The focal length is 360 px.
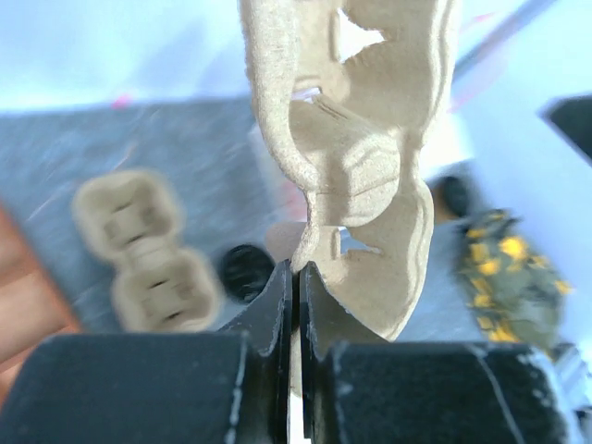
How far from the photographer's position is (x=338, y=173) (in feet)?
0.427

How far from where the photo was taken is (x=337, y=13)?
0.424 feet

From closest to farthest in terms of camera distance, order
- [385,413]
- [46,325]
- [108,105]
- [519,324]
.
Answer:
[385,413] → [46,325] → [108,105] → [519,324]

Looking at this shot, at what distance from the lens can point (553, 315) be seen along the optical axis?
793 millimetres

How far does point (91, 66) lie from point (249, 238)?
1.050 feet

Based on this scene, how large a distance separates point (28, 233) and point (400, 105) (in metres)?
0.480

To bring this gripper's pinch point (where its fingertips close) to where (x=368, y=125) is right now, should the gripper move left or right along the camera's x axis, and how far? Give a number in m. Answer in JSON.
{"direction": "right", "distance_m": 0.028}

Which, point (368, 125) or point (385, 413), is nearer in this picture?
point (385, 413)

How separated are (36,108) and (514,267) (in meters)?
0.919

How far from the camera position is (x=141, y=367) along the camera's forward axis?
0.032 metres

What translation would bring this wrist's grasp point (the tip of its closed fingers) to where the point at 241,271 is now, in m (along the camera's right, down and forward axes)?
(-0.087, 0.054, 0.394)

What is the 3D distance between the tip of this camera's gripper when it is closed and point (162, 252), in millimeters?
327

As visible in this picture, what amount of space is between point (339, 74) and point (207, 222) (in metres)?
0.438

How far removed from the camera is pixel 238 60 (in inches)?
23.08

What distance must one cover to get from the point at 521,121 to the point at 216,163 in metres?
0.700

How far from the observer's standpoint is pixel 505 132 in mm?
862

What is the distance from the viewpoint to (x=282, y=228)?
6.86 inches

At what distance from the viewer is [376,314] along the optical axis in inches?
7.76

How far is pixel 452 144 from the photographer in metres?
0.920

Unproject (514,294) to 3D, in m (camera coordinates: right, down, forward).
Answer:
(0.453, 0.151, 0.762)

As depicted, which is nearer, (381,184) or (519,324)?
(381,184)

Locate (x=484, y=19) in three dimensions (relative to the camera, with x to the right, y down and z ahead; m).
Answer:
(0.393, -0.437, 0.770)

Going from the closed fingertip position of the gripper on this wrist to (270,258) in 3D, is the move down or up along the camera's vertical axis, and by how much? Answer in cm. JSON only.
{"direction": "down", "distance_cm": 3.5}

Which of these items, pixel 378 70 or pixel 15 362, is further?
pixel 15 362

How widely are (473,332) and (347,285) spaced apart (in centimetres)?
64.3

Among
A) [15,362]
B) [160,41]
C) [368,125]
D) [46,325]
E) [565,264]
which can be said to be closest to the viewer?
[368,125]

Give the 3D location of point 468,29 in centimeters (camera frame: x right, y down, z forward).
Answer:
(36.3, -42.3, 78.0)
